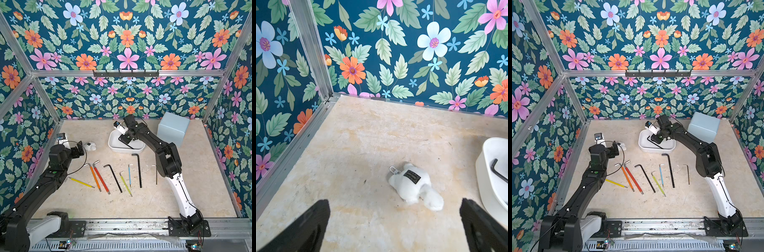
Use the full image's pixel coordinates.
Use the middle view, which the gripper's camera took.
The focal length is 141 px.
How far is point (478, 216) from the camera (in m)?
0.086
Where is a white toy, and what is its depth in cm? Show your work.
Position in the image: (412, 187)
Endpoints: (402, 199), (429, 176)
Apparent span = √((429 - 402)² + (199 - 176)²) = 35 px
True span ≈ 6.4 cm
Depth = focal length · true span / apparent span = 141 · 6.4 / 35 = 25.8 cm
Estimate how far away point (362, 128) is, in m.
0.398
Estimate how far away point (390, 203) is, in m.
0.271
